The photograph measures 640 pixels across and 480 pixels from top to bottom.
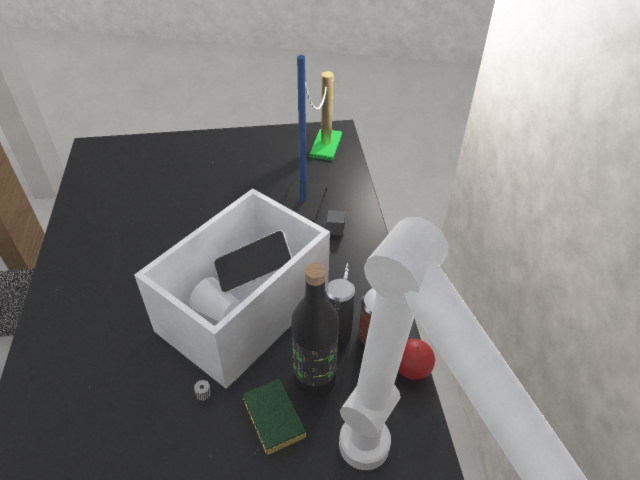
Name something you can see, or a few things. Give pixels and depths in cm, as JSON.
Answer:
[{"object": "can", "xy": [343, 304], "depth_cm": 98.8}, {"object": "bottle", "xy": [315, 337], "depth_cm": 85.9}]

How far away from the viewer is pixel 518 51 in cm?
133.2

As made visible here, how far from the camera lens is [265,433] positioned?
0.92m

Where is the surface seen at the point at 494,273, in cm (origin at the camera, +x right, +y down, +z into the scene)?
(50.0, 9.6, 158.8)

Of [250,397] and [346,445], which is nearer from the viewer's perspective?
[346,445]

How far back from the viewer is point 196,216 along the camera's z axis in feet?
4.34

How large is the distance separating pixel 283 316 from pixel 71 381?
1.320 feet

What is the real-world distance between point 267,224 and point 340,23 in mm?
2886

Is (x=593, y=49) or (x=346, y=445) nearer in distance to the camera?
(x=346, y=445)

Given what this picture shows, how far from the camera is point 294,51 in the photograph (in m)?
3.83

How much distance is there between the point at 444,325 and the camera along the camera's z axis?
21.17 inches

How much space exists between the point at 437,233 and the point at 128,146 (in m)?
1.17

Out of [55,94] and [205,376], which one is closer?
[205,376]

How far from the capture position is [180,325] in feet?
3.16

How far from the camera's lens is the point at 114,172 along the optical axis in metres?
1.44

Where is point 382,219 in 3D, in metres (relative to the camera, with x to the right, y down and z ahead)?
(0.149, -0.049, 1.320)

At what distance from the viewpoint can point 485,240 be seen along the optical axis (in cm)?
163.2

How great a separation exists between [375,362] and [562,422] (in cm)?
80.2
